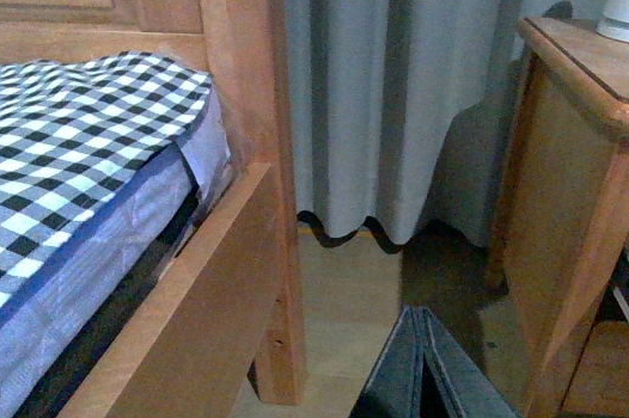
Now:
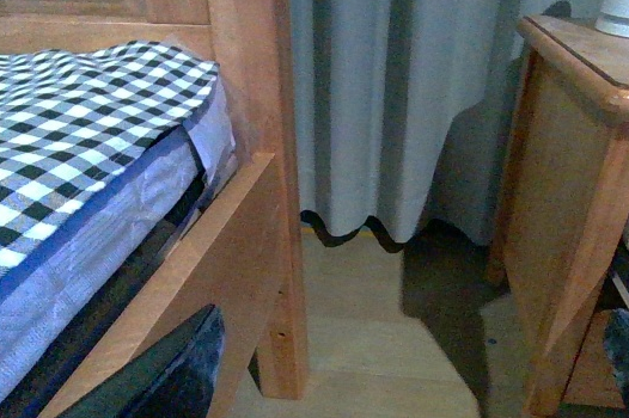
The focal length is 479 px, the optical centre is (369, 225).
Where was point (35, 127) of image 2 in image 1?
[21, 151]
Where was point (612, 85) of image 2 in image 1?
[615, 98]
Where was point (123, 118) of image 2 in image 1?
[113, 139]
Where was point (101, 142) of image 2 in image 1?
[89, 166]
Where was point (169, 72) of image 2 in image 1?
[161, 85]
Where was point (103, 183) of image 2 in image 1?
[91, 211]
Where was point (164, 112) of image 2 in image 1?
[156, 130]
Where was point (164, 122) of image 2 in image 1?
[155, 141]
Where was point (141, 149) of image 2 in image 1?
[132, 172]
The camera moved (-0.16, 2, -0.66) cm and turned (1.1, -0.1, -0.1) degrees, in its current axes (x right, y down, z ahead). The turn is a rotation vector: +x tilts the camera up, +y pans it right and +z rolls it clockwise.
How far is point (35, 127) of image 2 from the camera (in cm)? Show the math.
Same point in image 1: (21, 151)
Lens distortion: small
Corrected for the turn = (21, 151) rotated by (-1.1, 0.1, 0.1) degrees = (23, 160)
Parallax in y = 160 - 127 = 33 px
Pixels from centre = 160 - 225 = -65 px
Depth = (focal length * move down - pixels from centre * move ahead) / parallax = (479 * 2 - (-65) * (-0.66)) / 33 = (958 - 42.9) / 33 = 915.1 / 33 = 27.7 cm
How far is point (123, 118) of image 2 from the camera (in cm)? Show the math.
Same point in image 1: (113, 139)
Lens distortion: small
Corrected for the turn = (113, 139) rotated by (-1.1, 0.1, 0.1) degrees = (115, 148)
Parallax in y = 148 - 118 = 30 px
Pixels from centre = 148 - 225 = -77 px
Depth = (focal length * move down - pixels from centre * move ahead) / parallax = (479 * 2 - (-77) * (-0.66)) / 30 = (958 - 50.82) / 30 = 907.18 / 30 = 30.2 cm
